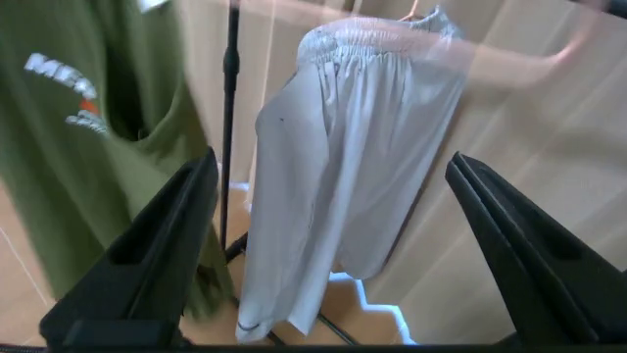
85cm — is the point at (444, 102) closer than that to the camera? yep
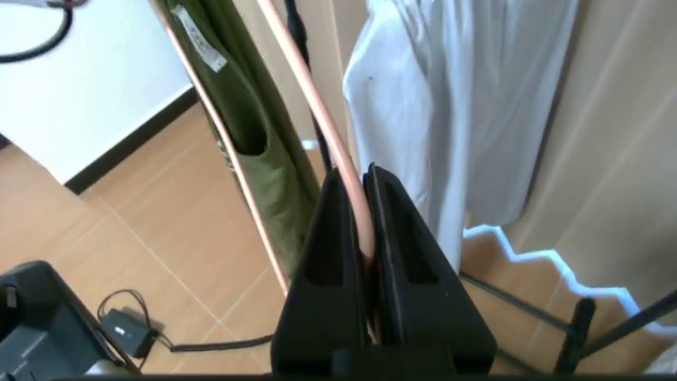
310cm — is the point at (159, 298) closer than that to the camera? yep
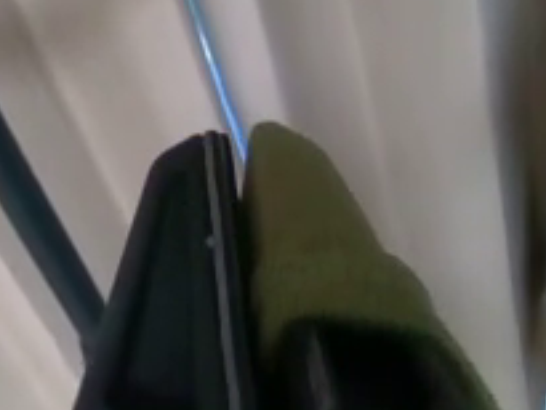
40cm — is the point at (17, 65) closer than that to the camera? nope
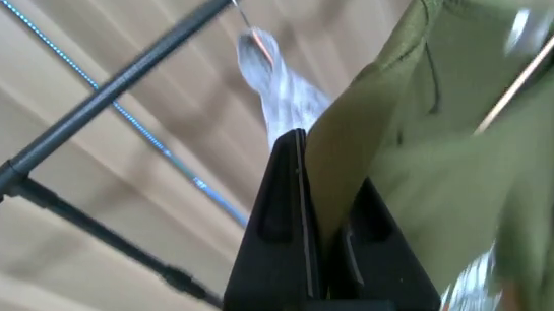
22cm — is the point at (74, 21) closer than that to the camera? nope
